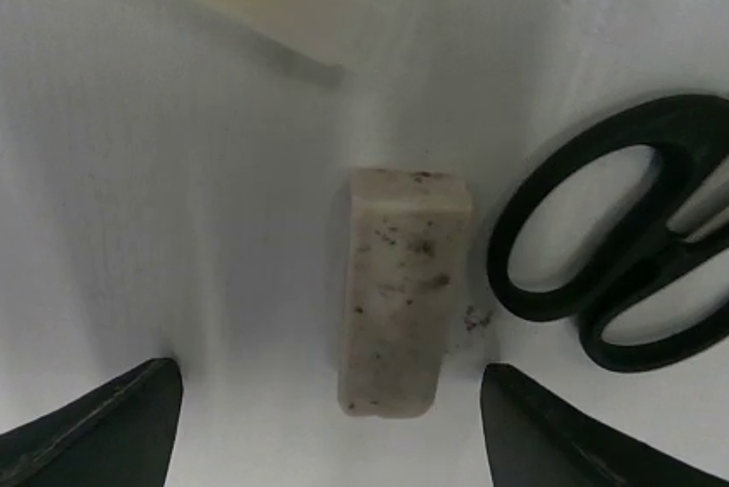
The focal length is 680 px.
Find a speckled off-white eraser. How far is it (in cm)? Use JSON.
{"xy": [410, 215], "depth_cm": 11.2}
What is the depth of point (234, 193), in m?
0.121
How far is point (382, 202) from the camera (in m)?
0.112
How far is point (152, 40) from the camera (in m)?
0.103
